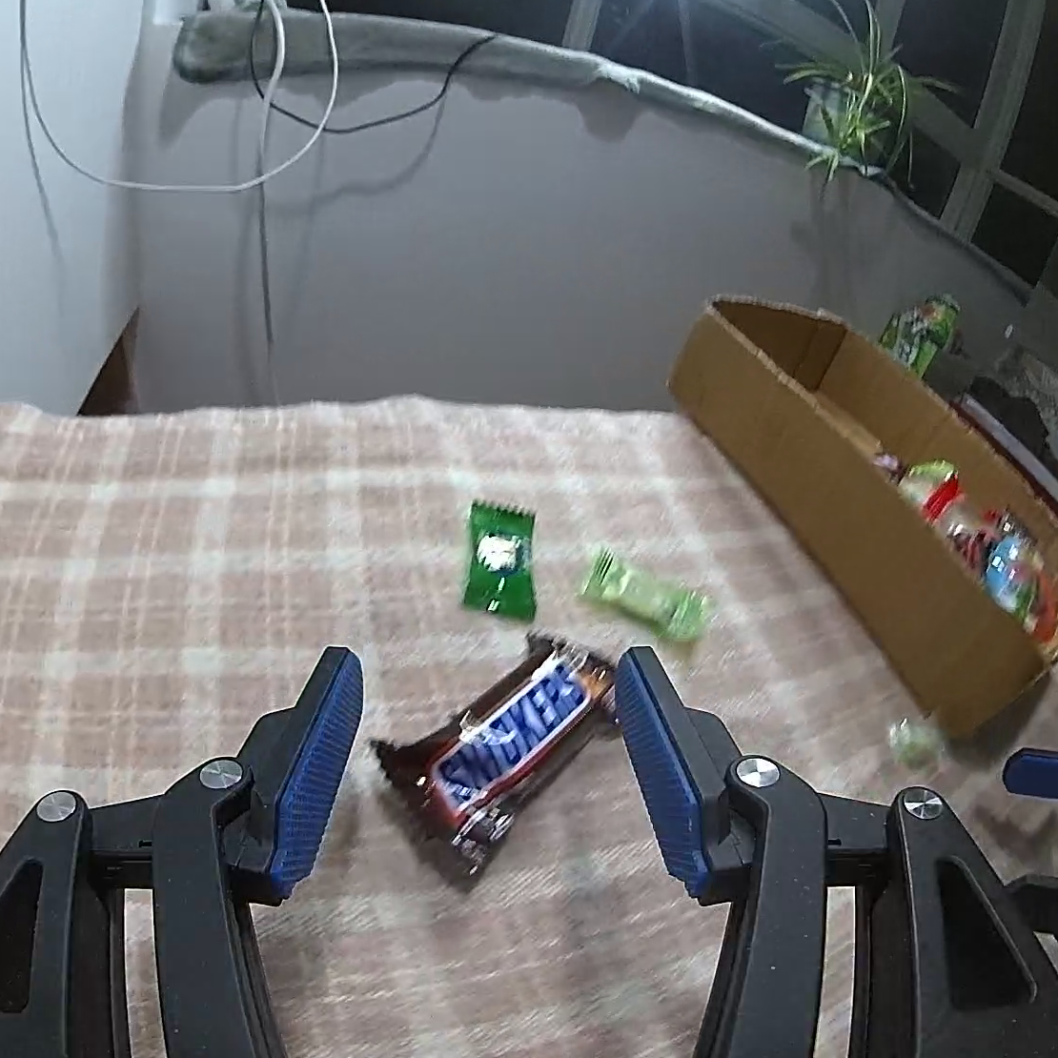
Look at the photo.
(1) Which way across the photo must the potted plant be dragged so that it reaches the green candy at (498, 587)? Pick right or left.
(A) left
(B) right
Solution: (A) left
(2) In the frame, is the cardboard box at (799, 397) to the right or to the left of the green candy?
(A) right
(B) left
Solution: (A) right
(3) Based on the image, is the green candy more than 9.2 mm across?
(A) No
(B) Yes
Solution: (B) Yes
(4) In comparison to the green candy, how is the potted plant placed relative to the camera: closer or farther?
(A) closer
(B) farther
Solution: (B) farther
